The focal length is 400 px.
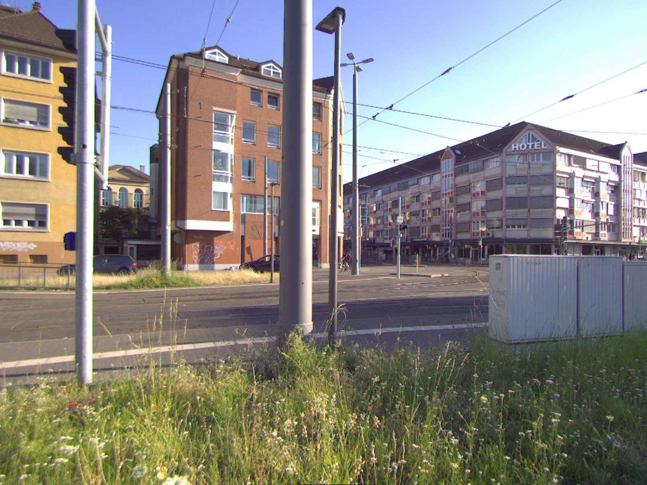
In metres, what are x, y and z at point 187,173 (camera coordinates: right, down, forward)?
(-11.07, -5.41, 32.99)

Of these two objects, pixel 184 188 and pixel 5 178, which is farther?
pixel 184 188

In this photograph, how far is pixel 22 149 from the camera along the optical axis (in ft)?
91.2

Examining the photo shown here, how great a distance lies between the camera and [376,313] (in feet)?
28.7

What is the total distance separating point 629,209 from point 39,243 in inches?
3180

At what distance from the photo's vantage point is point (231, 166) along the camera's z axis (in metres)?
35.5

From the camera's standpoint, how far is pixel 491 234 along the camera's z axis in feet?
191

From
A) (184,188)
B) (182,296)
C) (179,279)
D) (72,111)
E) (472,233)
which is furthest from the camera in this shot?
(472,233)

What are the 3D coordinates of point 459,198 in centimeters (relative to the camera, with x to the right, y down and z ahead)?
(2287, -710, 6604)

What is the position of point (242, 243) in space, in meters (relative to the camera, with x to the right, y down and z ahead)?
(-7.30, 0.09, 36.15)

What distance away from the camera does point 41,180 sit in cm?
2807

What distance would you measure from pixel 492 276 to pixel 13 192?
105ft

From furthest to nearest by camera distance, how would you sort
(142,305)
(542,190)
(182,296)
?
(542,190), (182,296), (142,305)

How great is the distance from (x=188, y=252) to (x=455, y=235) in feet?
155

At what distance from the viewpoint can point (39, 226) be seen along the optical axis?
91.8 ft

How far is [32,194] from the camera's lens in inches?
1097

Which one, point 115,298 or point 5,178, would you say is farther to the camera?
point 5,178

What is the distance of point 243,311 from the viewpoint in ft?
30.3

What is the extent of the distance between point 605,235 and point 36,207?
73552mm

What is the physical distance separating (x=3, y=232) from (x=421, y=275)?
89.4 feet

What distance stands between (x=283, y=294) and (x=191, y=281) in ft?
46.2

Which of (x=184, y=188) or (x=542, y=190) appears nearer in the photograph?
(x=184, y=188)

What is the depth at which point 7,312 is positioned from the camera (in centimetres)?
886
